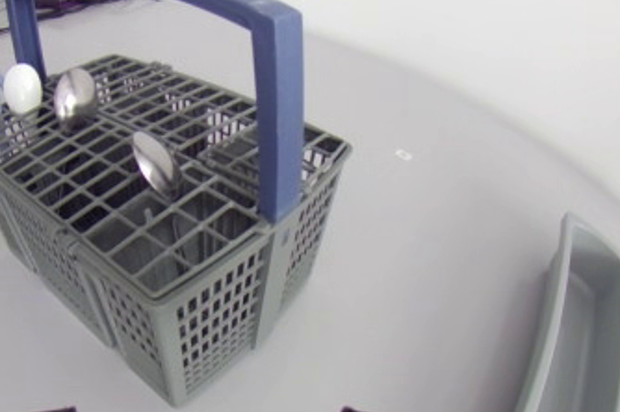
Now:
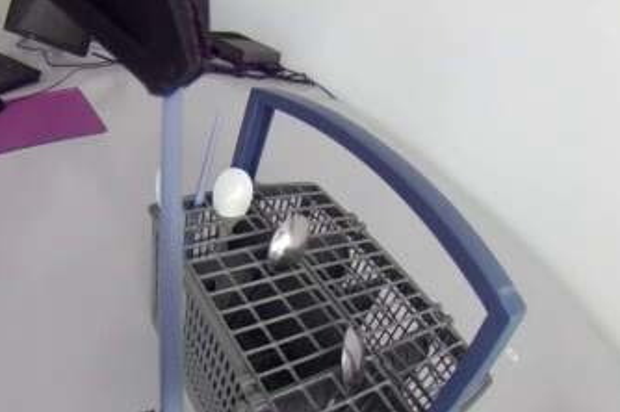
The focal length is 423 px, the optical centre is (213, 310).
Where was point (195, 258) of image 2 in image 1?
[7, 162]
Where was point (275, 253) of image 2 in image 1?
[66, 115]
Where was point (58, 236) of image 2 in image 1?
out of view
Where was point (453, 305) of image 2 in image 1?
[322, 128]
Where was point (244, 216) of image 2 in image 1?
[40, 104]
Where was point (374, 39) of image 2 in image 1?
out of view
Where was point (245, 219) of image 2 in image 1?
[44, 107]
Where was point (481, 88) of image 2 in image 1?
out of view
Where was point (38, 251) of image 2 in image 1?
out of view
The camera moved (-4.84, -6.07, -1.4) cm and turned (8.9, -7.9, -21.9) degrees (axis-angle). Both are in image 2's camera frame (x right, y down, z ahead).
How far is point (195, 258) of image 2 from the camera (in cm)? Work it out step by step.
Match in image 1: (7, 162)
Lens distortion: too large to triangulate
Depth by eye ≈ 26.8 cm
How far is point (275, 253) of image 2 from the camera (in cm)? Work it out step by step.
Match in image 1: (66, 115)
Lens distortion: too large to triangulate
Depth by eye ≈ 24.2 cm
